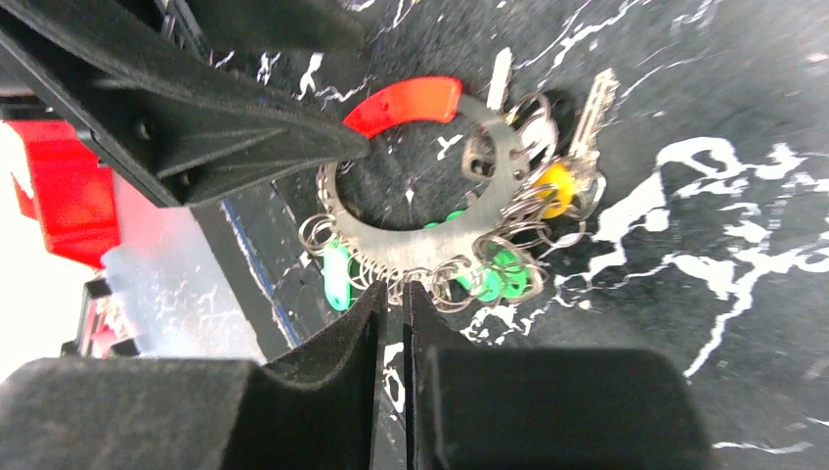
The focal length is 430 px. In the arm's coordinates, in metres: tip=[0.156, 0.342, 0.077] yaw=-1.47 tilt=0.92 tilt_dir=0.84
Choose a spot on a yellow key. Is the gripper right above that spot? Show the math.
Yellow key: at (556, 176)
Going straight down, the gripper lands at: (475, 256)
Error right in the image ≈ 0.034 m
Error up in the image ≈ 0.038 m
Image right, in the arm's axes = (cos(yaw), sin(yaw)) = (cos(-1.47), sin(-1.47)) = (0.101, -0.995)
Image up, in the arm's axes = (-sin(yaw), cos(yaw)) = (0.995, 0.101)
Move = error right × image right + error up × image up = 0.034 × (0.101, -0.995) + 0.038 × (0.995, 0.101) = (0.041, -0.030) m
Goal = tip + move = (0.156, 0.342) + (0.041, -0.030) = (0.197, 0.312) m
Distance to move = √(0.041² + (-0.030)²) = 0.051 m
Lined up (within 0.02 m)? 0.051 ≥ 0.02, so no
